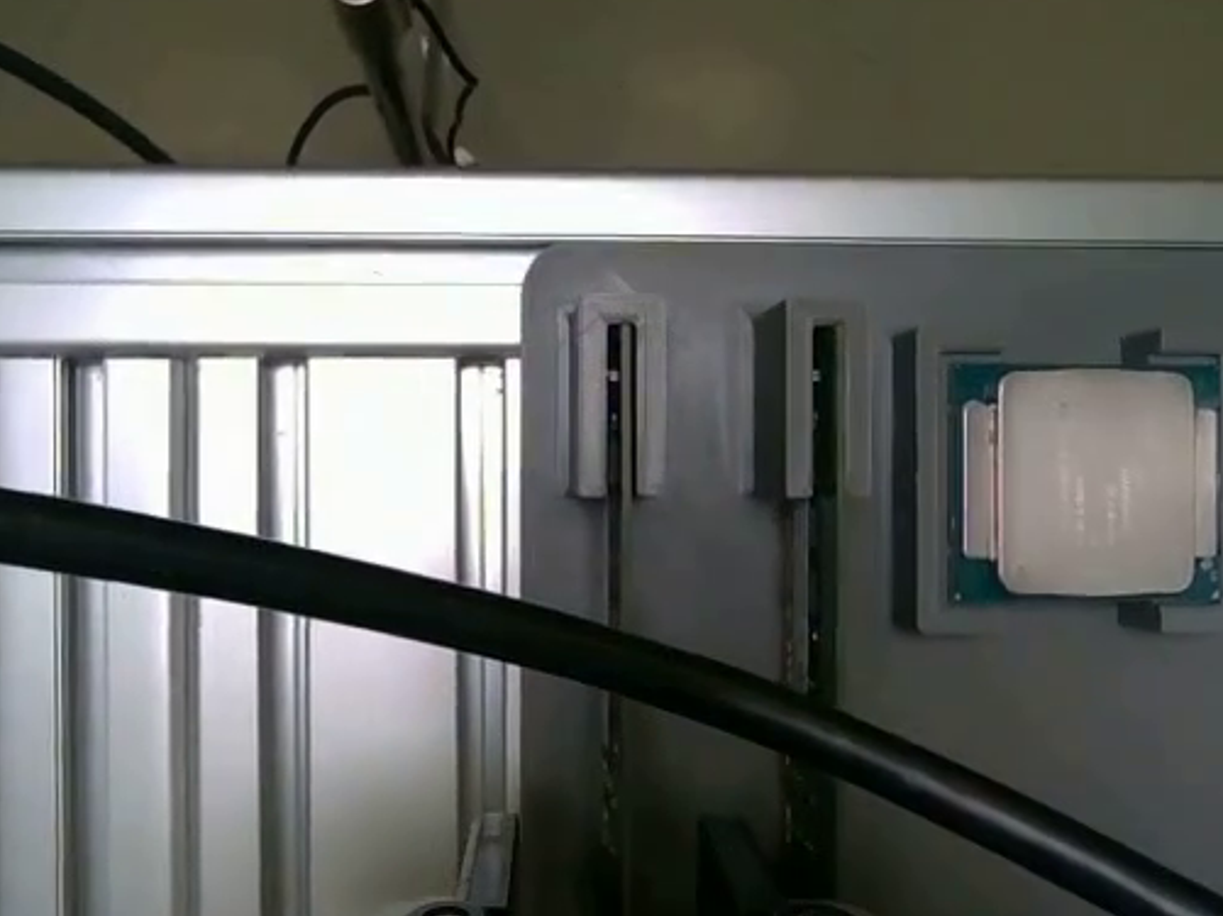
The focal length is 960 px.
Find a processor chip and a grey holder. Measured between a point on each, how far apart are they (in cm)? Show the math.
Processor chip: at (1089, 482), depth: about 17.7 cm
Grey holder: at (1053, 729), depth: about 19.0 cm
Gap across the image: about 4.9 cm
Depth gap = 19.0 - 17.7 = 1.3 cm
Straight-line distance = sqrt(gap across the image^2 + depth gap^2) = sqrt(4.9^2 + 1.3^2) = 5.1 cm
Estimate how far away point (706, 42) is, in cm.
108.2
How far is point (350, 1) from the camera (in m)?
0.372
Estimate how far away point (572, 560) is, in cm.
18.7
